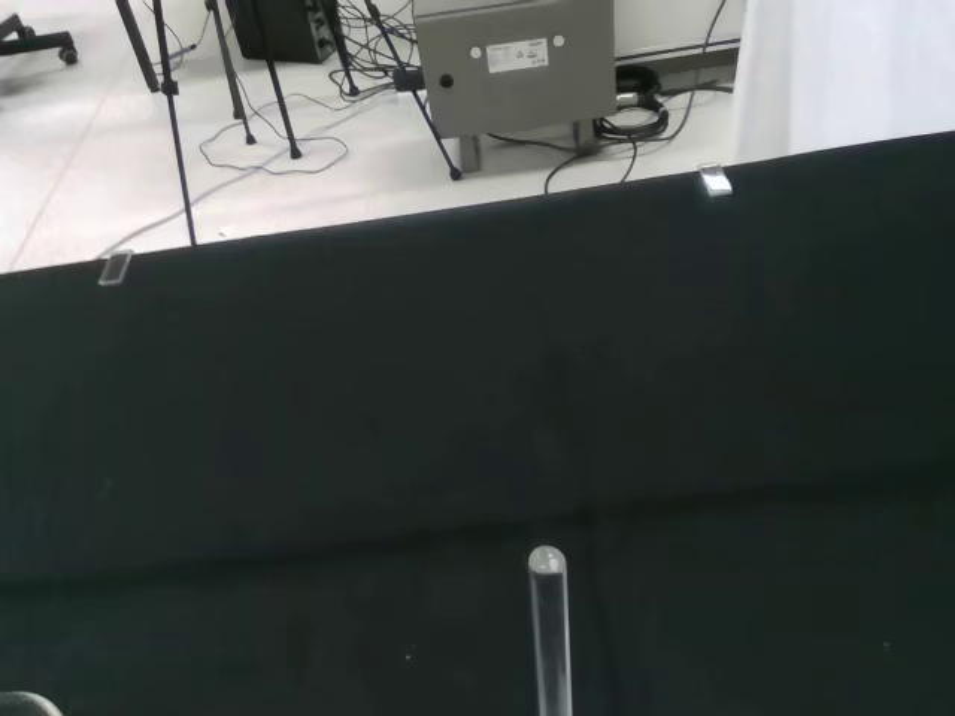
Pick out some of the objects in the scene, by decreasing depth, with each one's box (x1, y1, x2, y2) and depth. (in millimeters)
- black office chair: [0, 15, 79, 66]; 3147 mm
- black tripod: [204, 0, 255, 145]; 2659 mm
- black cable: [545, 0, 731, 194]; 2309 mm
- gray metal box: [413, 0, 616, 137]; 2104 mm
- black tripod: [116, 0, 197, 246]; 1821 mm
- white curtain: [734, 0, 955, 163]; 1268 mm
- clear plastic rod: [528, 546, 573, 716]; 188 mm

